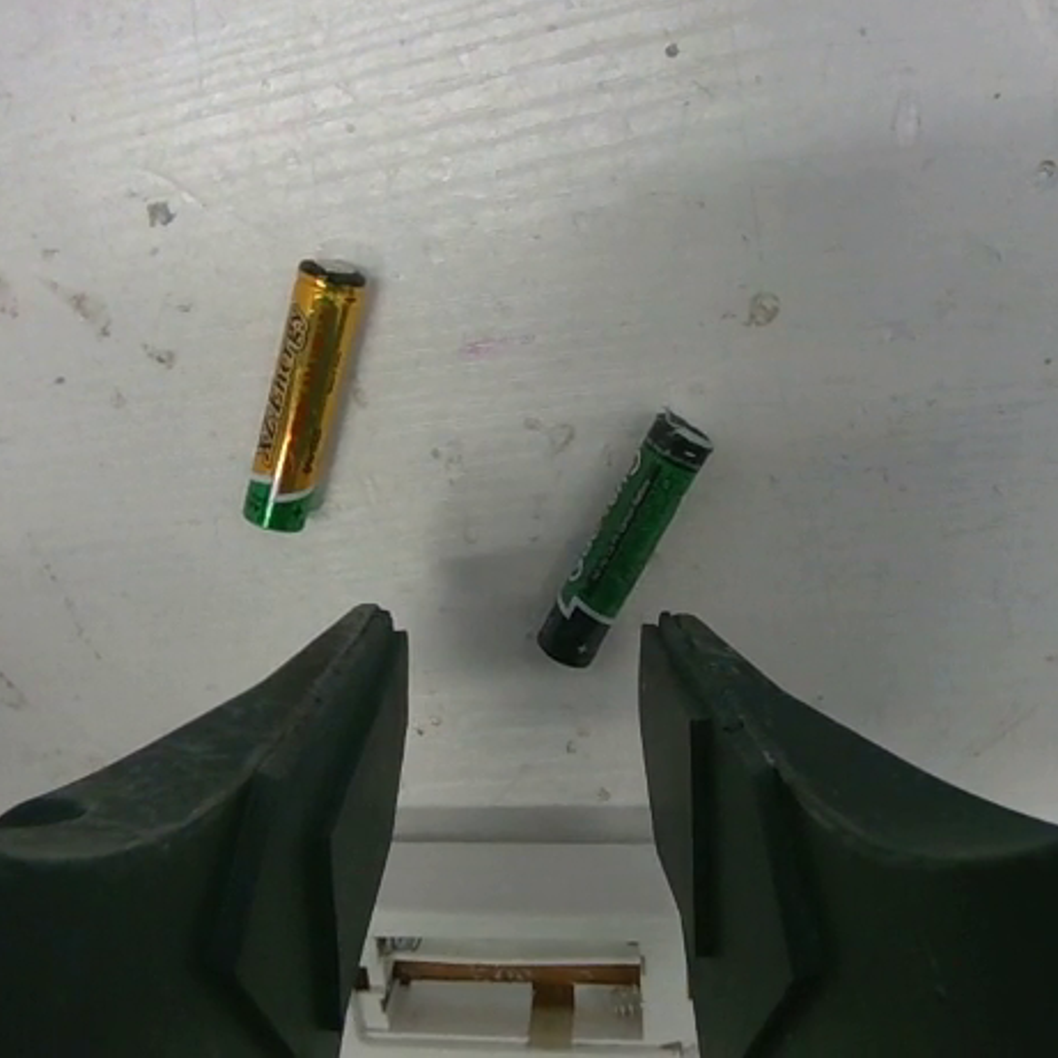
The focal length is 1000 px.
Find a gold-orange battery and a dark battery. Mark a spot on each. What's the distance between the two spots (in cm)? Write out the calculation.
Gold-orange battery: at (329, 290), depth ≈ 14.7 cm
Dark battery: at (673, 450), depth ≈ 14.9 cm
Gap across the image ≈ 5.6 cm
Depth gap = 14.9 − 14.7 = 0.2 cm
Straight-line distance = √(gap across the image² + depth gap²) = √(5.6² + 0.2²) = 5.6 cm
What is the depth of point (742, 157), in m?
0.14
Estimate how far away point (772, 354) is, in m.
0.15
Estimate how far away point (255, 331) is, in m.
0.16
